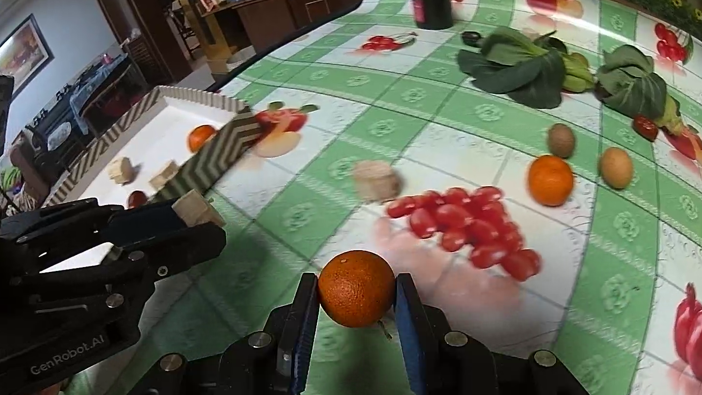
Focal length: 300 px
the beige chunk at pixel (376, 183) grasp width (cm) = 2.8
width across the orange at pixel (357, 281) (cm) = 2.9
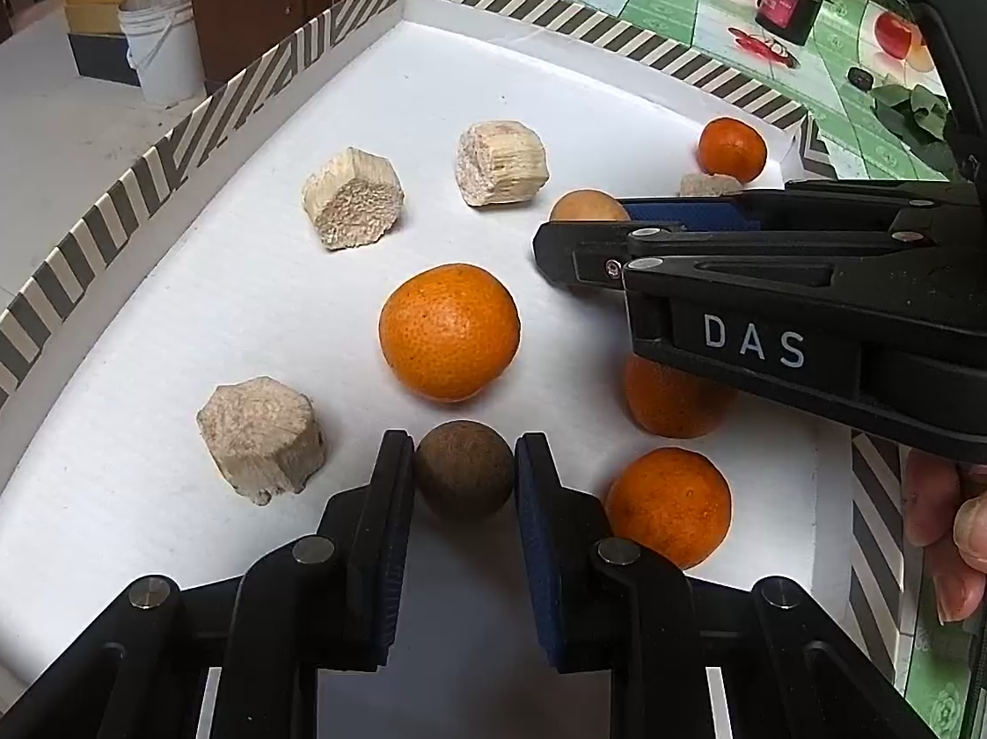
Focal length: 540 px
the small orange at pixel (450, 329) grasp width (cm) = 3.3
